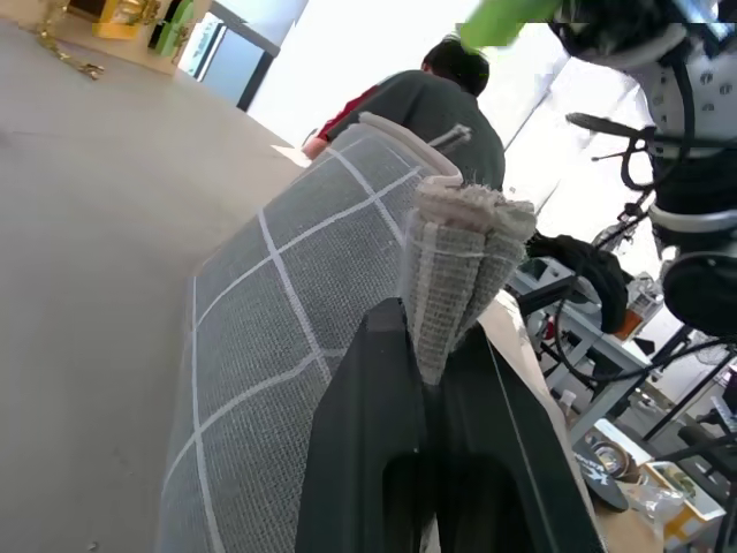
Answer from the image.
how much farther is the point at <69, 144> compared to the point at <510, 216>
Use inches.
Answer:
The range offset of the point at <69, 144> beyond the point at <510, 216> is 8.4 inches.
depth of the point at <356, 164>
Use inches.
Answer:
The distance between the lens and the point at <356, 164> is 6.9 inches.
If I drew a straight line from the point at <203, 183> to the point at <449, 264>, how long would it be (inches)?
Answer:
Straight-line distance, the point at <203, 183> to the point at <449, 264>: 12.6 inches.
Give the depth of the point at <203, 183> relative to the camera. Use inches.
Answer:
In this image, the depth of the point at <203, 183> is roughly 13.6 inches.
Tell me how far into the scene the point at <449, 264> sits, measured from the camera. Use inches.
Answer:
Along the camera's viewing axis, the point at <449, 264> is 2.5 inches out.
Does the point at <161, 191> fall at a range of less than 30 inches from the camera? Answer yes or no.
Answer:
yes
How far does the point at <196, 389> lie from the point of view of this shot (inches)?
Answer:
From the lens, the point at <196, 389> is about 5.4 inches away.
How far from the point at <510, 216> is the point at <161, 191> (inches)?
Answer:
In the real scene, the point at <161, 191> and the point at <510, 216> are separated by 11.0 inches, point to point.
